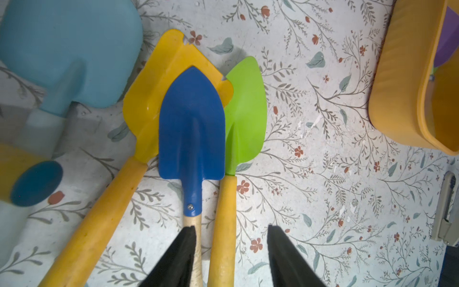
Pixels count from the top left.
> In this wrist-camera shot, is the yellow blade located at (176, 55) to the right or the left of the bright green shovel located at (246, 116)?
left
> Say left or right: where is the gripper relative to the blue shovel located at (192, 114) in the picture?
right
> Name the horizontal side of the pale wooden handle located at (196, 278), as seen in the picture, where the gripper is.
right
